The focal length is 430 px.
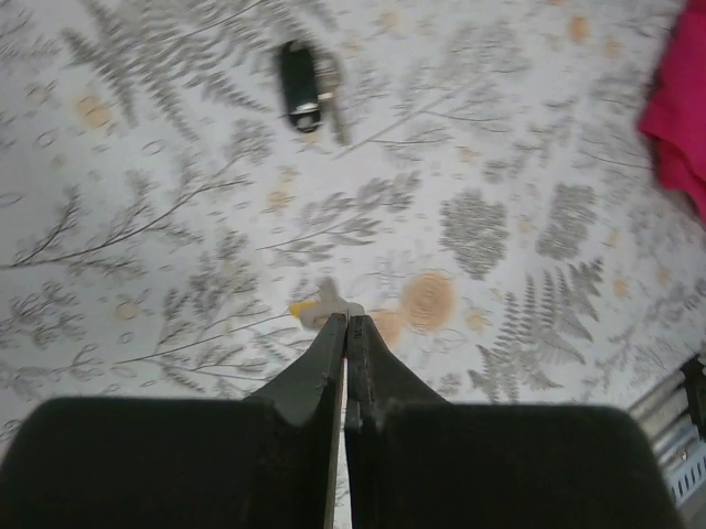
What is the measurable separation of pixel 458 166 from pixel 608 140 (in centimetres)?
15.2

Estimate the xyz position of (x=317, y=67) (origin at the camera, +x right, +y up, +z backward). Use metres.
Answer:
(-0.021, 0.111, -0.234)

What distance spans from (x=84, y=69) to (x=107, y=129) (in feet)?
0.091

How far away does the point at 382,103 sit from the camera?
10.21 inches

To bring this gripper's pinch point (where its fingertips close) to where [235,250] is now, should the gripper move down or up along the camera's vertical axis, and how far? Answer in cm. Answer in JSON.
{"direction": "up", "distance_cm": 2.9}

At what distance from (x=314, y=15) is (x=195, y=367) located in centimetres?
20.5

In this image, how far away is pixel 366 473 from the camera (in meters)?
0.051

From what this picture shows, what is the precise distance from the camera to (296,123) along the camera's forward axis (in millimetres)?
237

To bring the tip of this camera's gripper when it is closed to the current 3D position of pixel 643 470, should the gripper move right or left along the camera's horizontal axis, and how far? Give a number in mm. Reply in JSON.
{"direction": "right", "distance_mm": 24}

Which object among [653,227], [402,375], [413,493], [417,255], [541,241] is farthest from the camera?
[653,227]

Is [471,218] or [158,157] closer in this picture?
[158,157]

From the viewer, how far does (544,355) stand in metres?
0.329

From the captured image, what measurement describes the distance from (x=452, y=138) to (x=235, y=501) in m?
0.282

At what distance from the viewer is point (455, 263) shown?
289mm

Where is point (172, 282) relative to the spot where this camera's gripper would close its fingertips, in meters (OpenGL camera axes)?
(-0.090, 0.012, -0.069)

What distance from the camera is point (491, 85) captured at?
0.957 ft

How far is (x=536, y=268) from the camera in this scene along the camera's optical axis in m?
0.320

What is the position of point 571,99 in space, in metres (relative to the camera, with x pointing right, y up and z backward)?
(0.165, 0.130, -0.324)

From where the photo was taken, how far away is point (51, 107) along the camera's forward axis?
0.631 ft

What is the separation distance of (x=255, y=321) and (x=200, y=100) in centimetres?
11.9

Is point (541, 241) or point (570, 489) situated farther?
point (541, 241)

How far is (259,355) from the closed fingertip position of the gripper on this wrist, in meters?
0.106

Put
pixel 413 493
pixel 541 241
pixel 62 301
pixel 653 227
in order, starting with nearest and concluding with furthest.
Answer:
pixel 413 493 → pixel 62 301 → pixel 541 241 → pixel 653 227

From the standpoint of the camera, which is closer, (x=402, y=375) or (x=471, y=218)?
(x=402, y=375)

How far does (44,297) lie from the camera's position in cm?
19.6

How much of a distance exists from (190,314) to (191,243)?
37 millimetres

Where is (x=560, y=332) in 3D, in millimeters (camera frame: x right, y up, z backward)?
(161, -49, -335)
